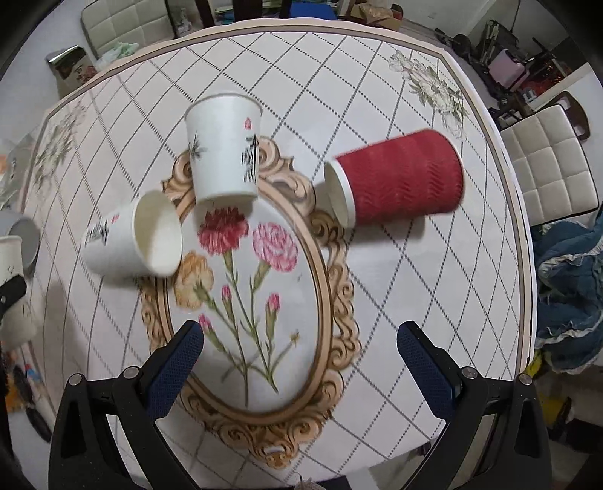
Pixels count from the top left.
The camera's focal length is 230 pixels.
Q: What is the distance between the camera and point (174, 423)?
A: Around 18.2 cm.
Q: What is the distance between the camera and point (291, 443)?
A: Around 19.9 cm.
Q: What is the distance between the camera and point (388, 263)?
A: Around 22.6 cm.
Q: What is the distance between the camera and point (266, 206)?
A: Around 21.6 cm.
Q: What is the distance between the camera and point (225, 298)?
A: Around 20.6 cm.
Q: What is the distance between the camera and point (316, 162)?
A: Around 22.4 cm.
